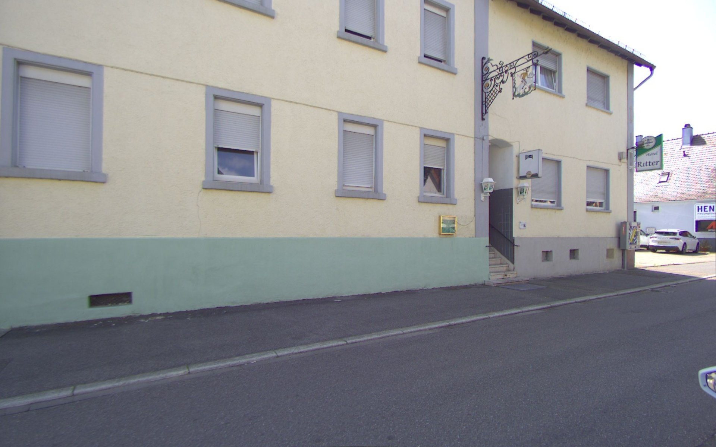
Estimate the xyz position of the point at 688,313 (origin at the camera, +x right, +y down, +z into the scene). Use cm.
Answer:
(605, 155, 678)

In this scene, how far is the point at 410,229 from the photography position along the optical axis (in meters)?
9.05

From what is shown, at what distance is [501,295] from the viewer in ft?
27.1

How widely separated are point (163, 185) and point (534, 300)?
7.63m

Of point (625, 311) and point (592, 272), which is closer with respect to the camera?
point (625, 311)

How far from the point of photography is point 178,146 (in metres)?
6.43

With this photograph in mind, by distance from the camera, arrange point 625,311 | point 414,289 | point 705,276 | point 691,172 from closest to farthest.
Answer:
1. point 625,311
2. point 414,289
3. point 705,276
4. point 691,172

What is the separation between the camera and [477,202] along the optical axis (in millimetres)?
10249

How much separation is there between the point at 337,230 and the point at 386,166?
1.93 metres

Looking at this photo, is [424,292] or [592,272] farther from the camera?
[592,272]

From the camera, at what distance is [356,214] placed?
8264 mm

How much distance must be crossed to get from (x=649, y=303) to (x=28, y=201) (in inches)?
448

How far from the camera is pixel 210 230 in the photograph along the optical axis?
6.70 m

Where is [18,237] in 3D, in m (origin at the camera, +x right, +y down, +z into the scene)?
(-4.99, 0.16, 5.35)

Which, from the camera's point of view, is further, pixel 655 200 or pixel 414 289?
pixel 655 200

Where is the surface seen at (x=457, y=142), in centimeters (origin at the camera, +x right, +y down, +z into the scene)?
(261, -219, 994)

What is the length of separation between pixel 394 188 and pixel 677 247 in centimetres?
2597

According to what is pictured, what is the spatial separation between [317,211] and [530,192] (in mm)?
7635

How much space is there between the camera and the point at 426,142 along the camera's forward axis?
9578 millimetres

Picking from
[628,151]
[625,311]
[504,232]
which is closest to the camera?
[625,311]

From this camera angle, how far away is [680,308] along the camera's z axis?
722 cm

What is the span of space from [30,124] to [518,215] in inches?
452

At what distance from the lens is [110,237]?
5.88 metres
